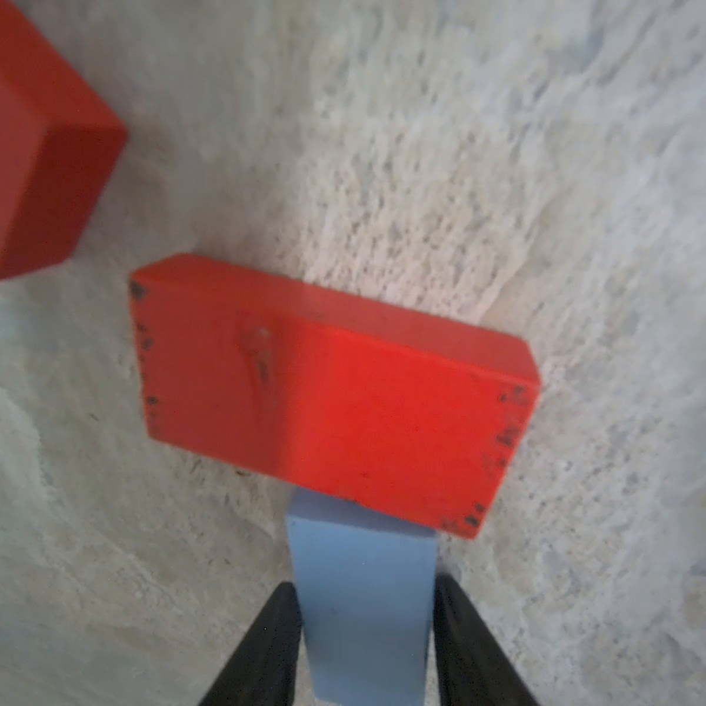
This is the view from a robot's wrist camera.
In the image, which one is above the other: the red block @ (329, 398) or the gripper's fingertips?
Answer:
The red block @ (329, 398).
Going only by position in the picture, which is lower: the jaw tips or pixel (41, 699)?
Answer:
Pixel (41, 699).
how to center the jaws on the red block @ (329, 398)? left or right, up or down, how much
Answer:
Left by 0.006 m and up by 0.059 m.
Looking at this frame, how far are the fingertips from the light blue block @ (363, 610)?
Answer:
0.015 m.
